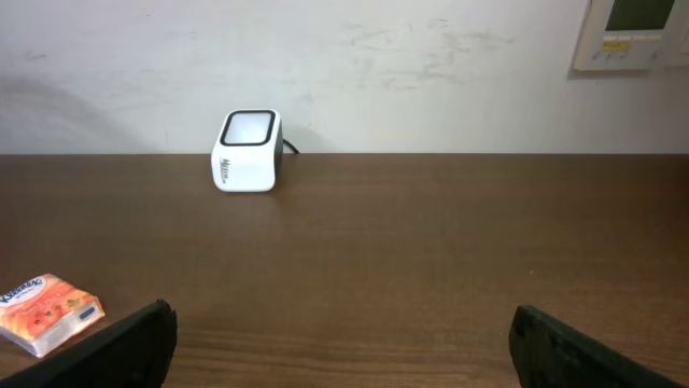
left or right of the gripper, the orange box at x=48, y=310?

Going by the photo, left.

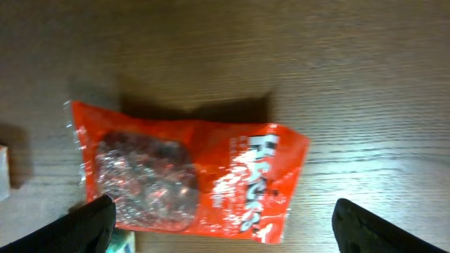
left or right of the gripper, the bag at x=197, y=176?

Going by the photo, left.

